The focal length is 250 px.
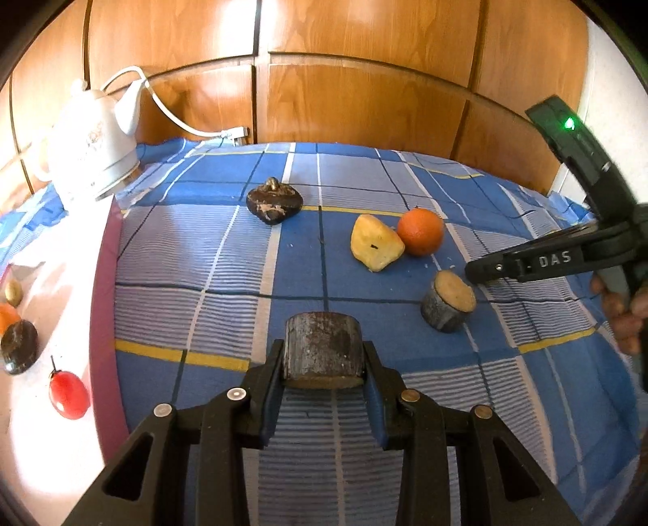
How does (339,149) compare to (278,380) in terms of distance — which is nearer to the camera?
(278,380)

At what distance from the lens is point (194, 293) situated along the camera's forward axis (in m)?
0.14

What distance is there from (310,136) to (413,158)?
184 mm

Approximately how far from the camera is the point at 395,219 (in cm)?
22.7

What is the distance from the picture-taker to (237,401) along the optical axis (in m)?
0.07

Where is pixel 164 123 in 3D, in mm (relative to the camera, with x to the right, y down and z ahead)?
(-294, -295, 322)

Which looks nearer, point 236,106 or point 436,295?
point 436,295

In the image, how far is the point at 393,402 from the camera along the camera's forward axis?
71 millimetres

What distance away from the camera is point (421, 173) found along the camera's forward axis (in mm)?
320

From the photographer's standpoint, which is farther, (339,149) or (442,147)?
(442,147)

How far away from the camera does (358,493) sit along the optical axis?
0.252ft

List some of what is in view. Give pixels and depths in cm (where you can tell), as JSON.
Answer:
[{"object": "yellow wedge", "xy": [375, 248], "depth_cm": 16.7}, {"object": "pink-rimmed tray", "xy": [103, 308]}, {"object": "dark wrinkled fruit", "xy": [274, 201], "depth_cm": 19.0}, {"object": "dark cut chunk", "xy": [322, 348], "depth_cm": 9.0}, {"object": "blue checked cloth", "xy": [227, 251], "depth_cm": 17.3}, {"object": "white electric kettle", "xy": [95, 152]}]

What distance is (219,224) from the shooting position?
0.20 metres

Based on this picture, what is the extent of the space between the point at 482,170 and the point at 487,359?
1.605ft

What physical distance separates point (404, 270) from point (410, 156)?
0.939ft

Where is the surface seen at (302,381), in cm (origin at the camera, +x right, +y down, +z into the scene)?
(-0.8, 3.8, 8.9)

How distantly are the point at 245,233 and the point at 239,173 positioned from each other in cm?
12.4

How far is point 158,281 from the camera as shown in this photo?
5.69 inches
